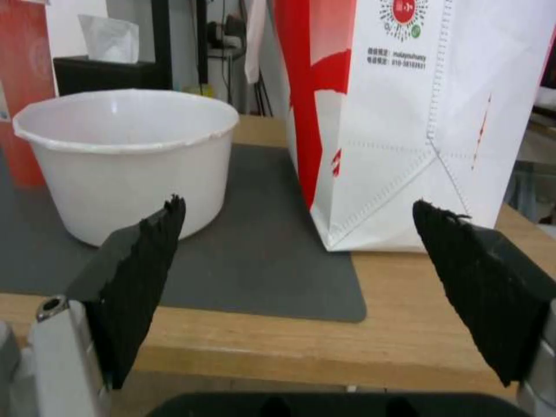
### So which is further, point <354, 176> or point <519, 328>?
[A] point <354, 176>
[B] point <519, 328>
[A] point <354, 176>

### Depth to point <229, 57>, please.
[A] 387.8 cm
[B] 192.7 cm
[B] 192.7 cm

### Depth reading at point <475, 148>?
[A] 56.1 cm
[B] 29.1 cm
[B] 29.1 cm

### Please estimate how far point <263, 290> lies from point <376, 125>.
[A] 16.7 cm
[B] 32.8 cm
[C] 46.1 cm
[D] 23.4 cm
[A] 16.7 cm

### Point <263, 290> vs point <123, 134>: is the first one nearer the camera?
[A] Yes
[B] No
[A] Yes

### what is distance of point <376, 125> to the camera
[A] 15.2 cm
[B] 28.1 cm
[B] 28.1 cm

